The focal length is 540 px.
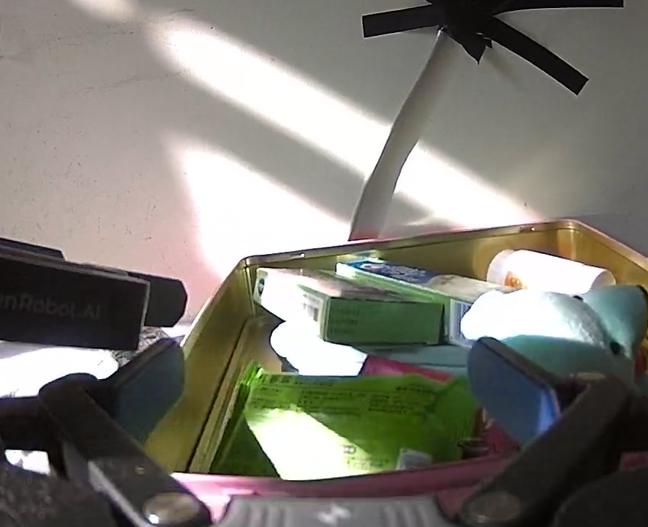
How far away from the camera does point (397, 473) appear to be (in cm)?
17.7

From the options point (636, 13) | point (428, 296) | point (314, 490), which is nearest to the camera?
point (314, 490)

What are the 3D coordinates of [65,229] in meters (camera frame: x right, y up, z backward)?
(-0.256, 0.030, -0.497)

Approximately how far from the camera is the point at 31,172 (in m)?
0.479

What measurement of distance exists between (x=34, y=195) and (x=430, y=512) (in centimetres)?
53.2

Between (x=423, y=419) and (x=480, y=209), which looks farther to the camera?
(x=480, y=209)

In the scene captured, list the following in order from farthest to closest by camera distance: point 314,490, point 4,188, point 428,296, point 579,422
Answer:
point 4,188 > point 428,296 > point 314,490 > point 579,422

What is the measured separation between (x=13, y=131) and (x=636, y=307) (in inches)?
20.98

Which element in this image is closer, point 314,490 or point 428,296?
point 314,490

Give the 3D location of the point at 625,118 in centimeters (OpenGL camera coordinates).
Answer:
(26.8, 12.4, -41.8)

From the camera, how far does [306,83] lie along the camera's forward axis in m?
0.432

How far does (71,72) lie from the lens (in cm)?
44.2

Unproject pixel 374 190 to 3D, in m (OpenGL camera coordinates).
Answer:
(0.043, 0.062, -0.460)

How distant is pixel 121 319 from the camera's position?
13.4cm

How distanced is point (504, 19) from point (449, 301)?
9.78 inches

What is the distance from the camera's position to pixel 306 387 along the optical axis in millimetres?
265

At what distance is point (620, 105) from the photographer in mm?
414

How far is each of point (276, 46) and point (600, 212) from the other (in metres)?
0.322

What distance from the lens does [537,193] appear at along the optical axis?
44.9cm

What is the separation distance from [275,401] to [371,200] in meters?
0.241

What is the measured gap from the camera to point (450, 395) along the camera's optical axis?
241mm

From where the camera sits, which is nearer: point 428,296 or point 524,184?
point 428,296

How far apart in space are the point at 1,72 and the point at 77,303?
45.8 cm
